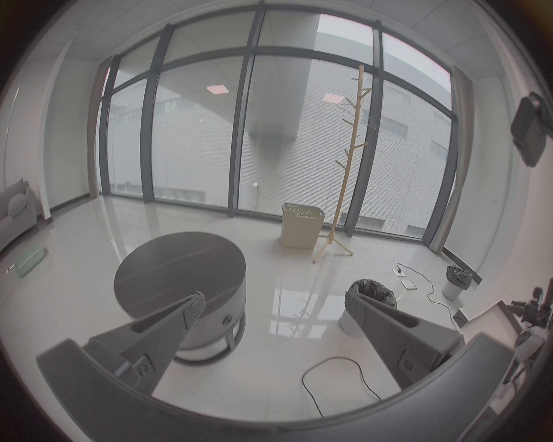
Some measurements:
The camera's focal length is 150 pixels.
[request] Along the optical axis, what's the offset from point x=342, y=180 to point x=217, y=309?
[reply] -1.30 m
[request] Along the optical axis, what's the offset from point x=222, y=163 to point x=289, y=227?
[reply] -0.43 m
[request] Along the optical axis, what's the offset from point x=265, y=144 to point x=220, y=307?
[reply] -1.24 m
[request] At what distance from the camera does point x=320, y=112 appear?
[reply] 1.39 m
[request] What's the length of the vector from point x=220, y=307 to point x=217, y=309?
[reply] 0.01 m
